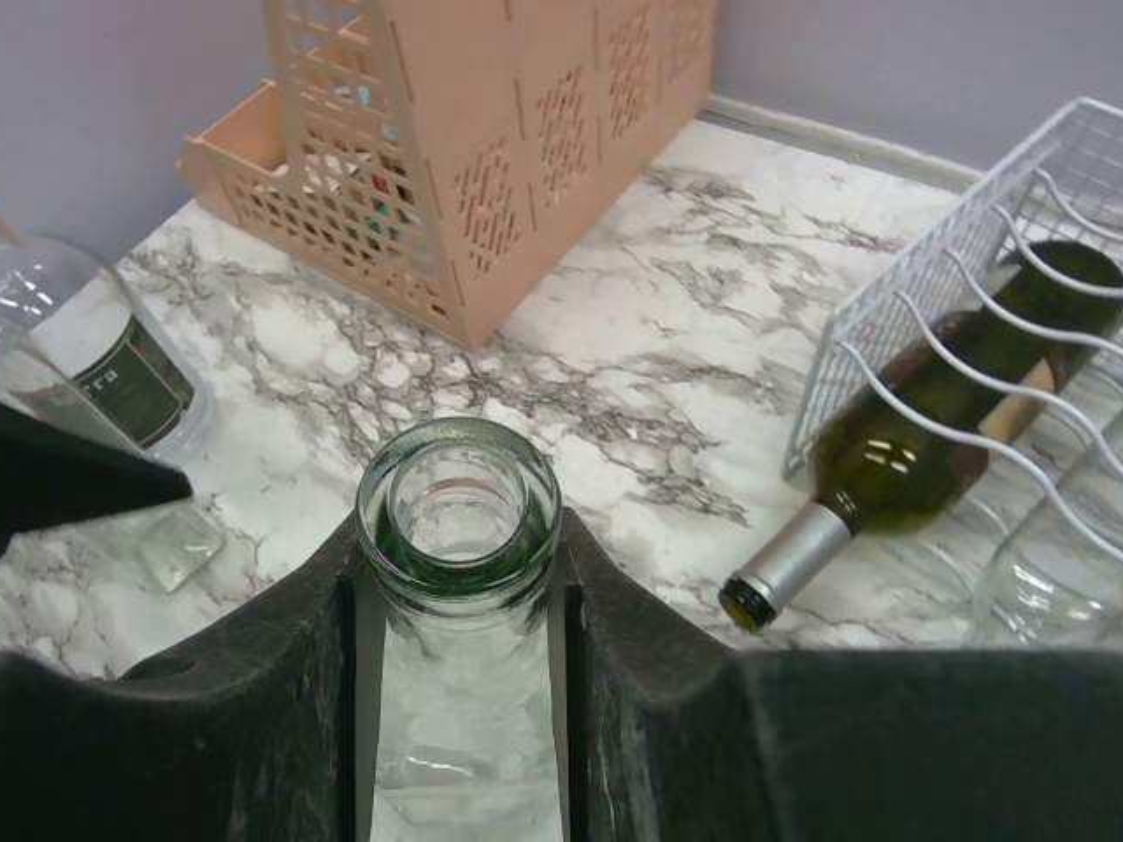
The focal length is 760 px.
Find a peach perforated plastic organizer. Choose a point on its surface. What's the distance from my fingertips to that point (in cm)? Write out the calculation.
Where the fingertips would meet: at (473, 522), depth ~ 14.9 cm
Peach perforated plastic organizer: at (451, 127), depth ~ 40.7 cm
Forward = object depth - fingertip depth = 40.7 - 14.9 = 25.8 cm
Right of the fingertips ~ -2.1 cm
Down from the fingertips ~ -17.9 cm
Total distance = sqrt(forward**2 + right**2 + down**2) = sqrt(25.8**2 + (-2.1)**2 + (-17.9)**2) = 31.5 cm
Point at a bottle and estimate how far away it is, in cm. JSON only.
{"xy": [50, 288], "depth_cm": 40.8}
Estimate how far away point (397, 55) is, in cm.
35.4
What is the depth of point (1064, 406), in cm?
34.6
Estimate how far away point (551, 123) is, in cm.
48.2
